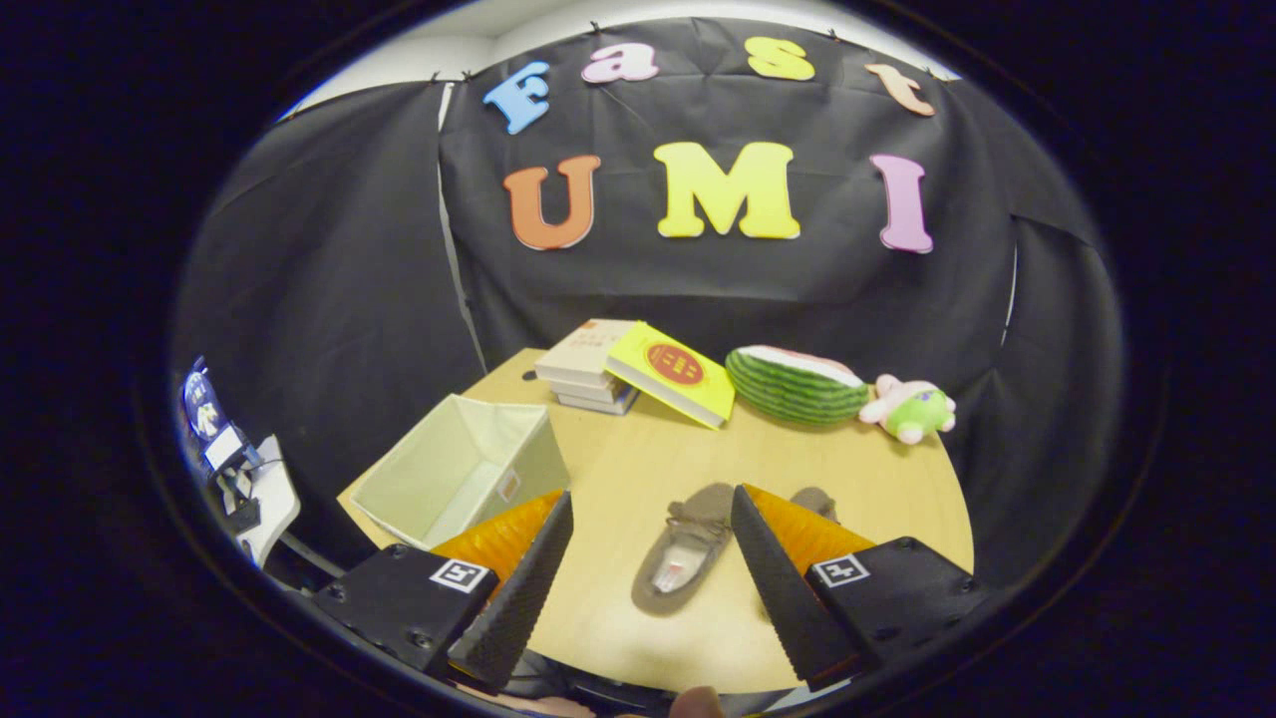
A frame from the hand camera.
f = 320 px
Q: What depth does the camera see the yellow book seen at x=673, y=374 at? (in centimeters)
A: approximately 62.6 cm
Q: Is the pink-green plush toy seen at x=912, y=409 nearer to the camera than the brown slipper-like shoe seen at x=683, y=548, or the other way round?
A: the brown slipper-like shoe
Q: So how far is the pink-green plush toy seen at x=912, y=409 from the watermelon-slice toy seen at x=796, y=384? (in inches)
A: approximately 9.6 in
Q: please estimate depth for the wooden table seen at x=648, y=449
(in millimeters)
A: approximately 575 mm
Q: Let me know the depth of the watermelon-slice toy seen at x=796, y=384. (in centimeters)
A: approximately 53.5 cm
